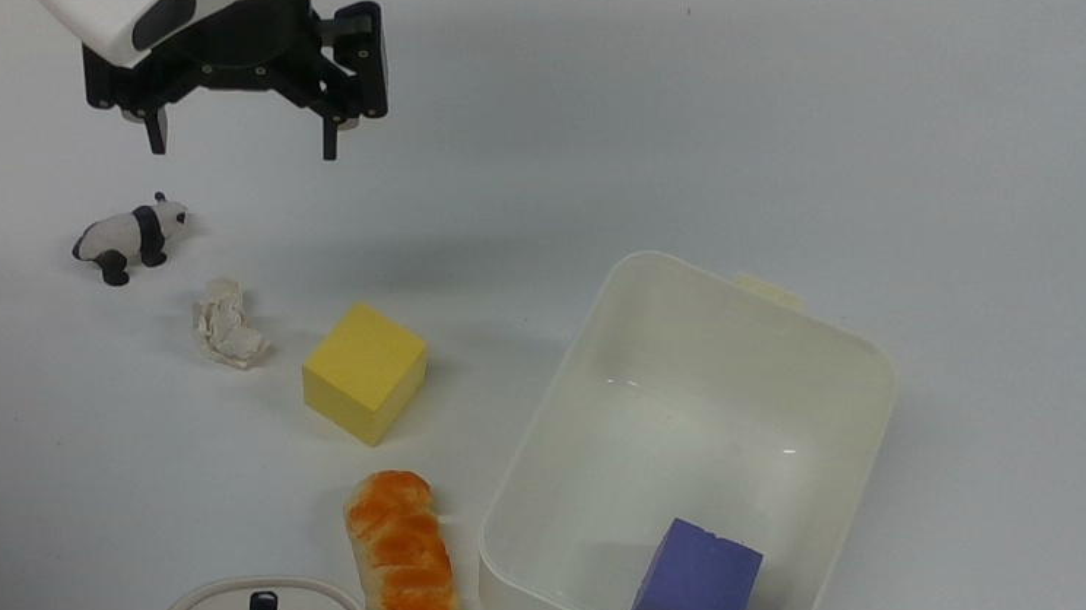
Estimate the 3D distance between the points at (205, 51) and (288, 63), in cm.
5.9
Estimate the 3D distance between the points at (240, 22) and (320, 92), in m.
0.097
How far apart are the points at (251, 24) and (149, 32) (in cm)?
6.2
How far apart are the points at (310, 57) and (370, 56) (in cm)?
2.9
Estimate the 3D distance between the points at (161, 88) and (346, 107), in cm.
9.5
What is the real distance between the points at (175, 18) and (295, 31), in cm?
8.4
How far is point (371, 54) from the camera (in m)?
0.621
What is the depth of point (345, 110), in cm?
66.8
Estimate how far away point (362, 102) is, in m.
0.659
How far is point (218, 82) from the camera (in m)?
0.646
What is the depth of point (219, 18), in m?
0.557
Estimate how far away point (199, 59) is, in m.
0.587
